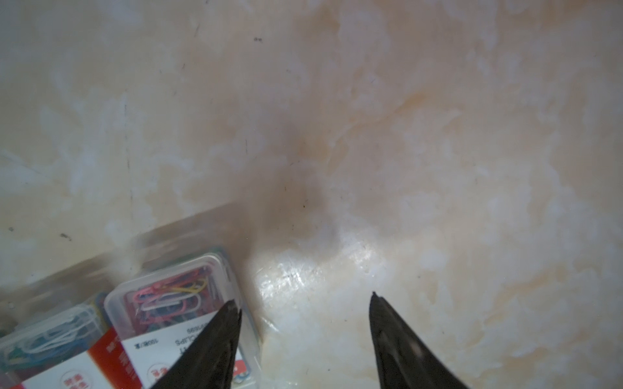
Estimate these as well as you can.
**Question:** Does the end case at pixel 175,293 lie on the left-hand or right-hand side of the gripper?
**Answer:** left

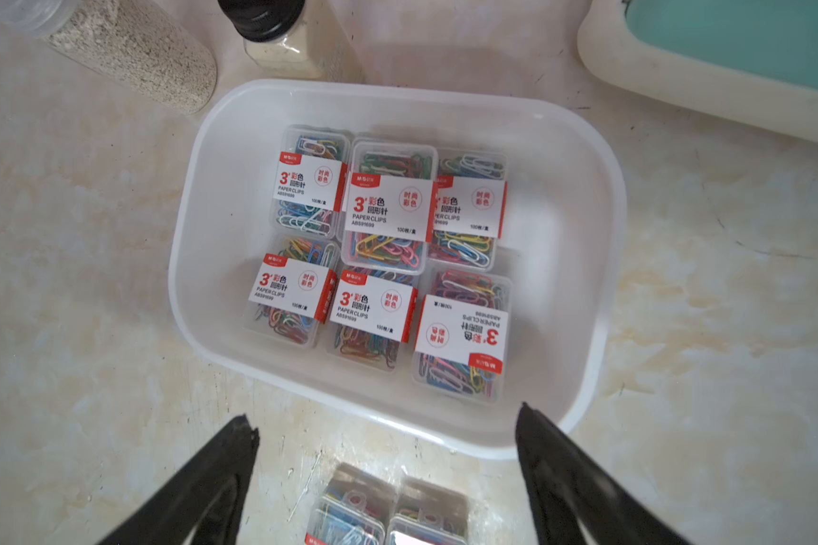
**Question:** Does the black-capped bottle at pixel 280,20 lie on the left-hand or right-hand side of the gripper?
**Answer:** left

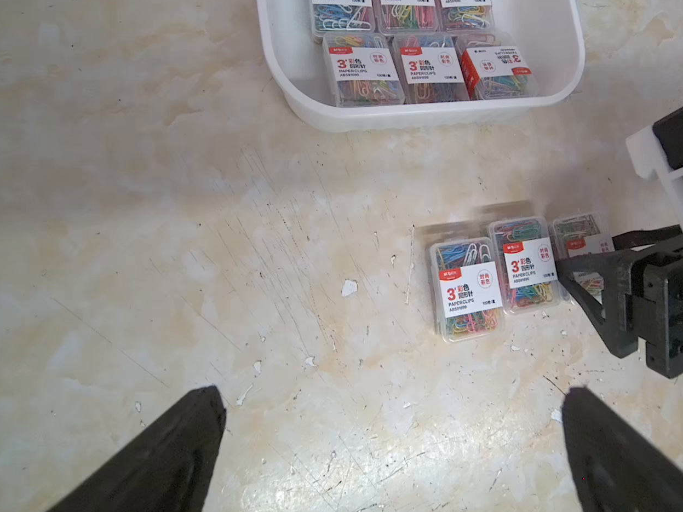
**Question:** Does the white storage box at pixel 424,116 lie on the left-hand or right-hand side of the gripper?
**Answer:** right

